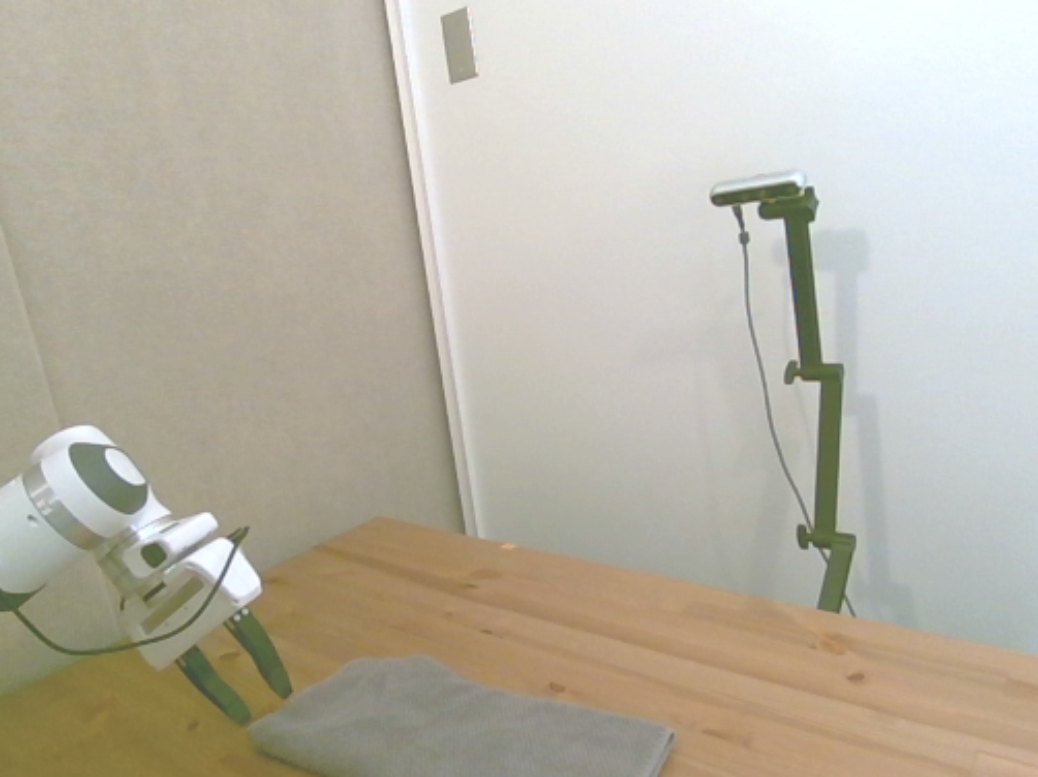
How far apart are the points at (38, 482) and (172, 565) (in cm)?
14.5
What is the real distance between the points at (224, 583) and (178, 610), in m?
0.09
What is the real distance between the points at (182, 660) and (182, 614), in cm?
7.2
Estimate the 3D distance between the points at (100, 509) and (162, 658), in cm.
22.7
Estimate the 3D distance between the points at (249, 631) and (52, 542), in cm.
20.3
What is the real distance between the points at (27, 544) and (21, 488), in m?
0.05
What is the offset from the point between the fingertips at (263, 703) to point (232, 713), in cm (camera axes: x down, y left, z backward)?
1.6, 3.7, -1.4
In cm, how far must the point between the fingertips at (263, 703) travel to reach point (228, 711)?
4.6
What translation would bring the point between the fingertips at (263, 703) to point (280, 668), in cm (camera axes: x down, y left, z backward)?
-4.4, -2.4, 2.3
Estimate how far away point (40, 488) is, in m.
0.73
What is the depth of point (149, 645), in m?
0.89
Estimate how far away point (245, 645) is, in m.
0.83
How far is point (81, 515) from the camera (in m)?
0.74
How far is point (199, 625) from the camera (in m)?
0.84
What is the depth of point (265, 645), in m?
0.84
